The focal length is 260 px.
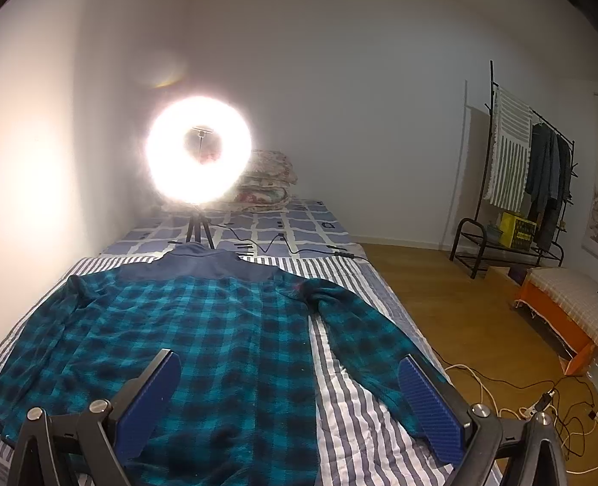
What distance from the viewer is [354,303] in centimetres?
56.7

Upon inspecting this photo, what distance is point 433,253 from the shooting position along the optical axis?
7.030 ft

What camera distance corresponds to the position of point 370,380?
0.37 meters

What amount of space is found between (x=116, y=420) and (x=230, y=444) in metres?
0.27

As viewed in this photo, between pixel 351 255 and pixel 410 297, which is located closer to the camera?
pixel 351 255

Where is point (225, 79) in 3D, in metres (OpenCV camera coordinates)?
(-0.504, -1.194, 1.591)

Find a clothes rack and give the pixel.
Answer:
(489, 142)

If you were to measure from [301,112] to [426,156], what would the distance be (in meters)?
1.11

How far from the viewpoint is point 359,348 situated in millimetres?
443

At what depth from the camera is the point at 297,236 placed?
1.06m

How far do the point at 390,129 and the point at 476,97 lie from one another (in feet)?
3.63

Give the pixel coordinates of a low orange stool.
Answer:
[563,312]

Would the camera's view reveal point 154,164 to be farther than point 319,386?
Yes

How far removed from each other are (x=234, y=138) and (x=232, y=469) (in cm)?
83.7

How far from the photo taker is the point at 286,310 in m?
0.54

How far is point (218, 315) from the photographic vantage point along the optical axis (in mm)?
499

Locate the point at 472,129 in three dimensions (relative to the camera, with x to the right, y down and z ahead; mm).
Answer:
(1636, -1112, 1930)

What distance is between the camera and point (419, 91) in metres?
1.80

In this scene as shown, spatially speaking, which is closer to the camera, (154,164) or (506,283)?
(154,164)
